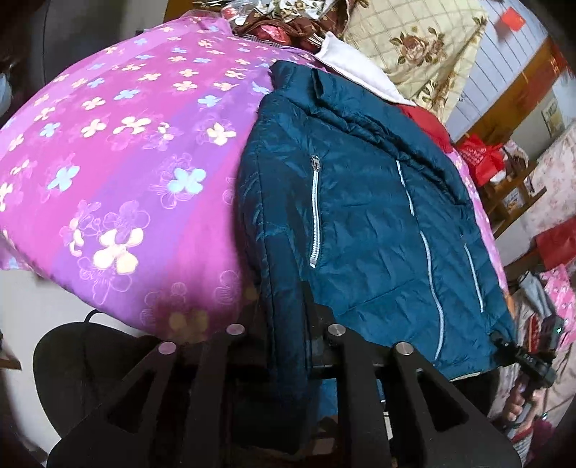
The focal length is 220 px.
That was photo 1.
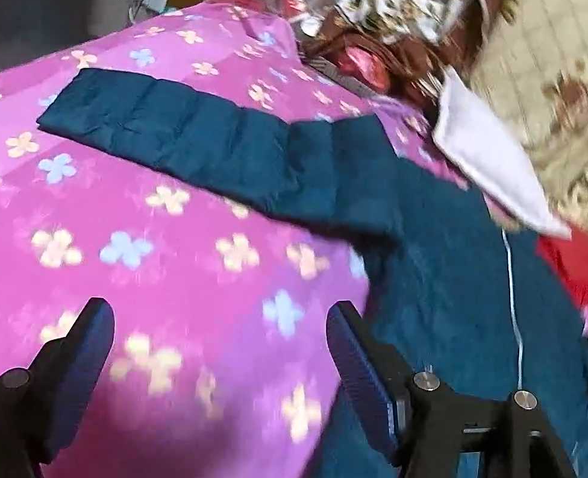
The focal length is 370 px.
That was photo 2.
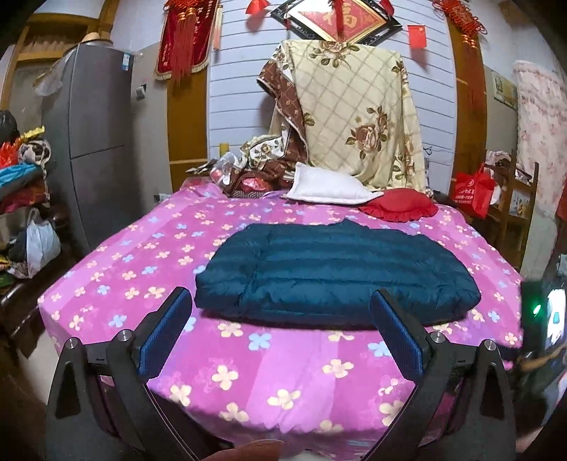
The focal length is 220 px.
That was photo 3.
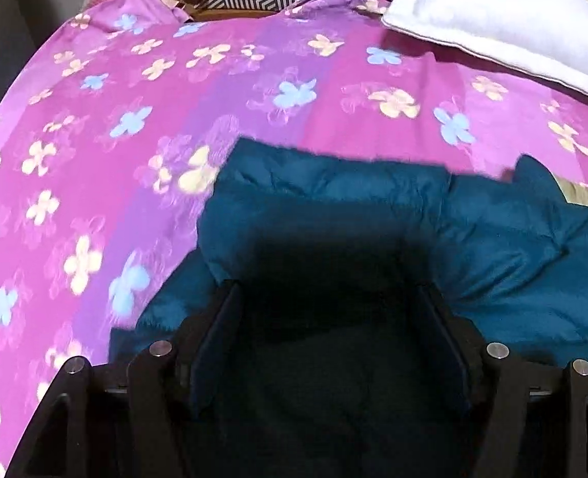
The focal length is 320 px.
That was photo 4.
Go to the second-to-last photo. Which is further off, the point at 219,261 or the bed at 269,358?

the point at 219,261

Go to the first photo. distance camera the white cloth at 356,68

61.9 cm

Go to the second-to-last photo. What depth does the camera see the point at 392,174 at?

112.9 cm

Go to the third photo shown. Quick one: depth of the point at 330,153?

120.3 cm

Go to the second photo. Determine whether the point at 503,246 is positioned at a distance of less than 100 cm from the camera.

yes

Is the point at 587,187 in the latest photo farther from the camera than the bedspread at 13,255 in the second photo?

no

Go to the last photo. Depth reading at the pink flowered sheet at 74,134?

24.6 cm

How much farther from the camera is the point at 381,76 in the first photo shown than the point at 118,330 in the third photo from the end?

42.2 cm

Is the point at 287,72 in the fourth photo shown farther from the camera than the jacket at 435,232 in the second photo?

no

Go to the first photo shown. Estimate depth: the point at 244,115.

29.0 cm

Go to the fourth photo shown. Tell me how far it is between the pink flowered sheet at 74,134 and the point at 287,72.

21.8 cm

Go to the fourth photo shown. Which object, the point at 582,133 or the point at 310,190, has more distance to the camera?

the point at 582,133

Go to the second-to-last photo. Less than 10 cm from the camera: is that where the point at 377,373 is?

no

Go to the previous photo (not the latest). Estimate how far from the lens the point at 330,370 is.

26.9 cm

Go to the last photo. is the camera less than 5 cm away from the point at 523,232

no

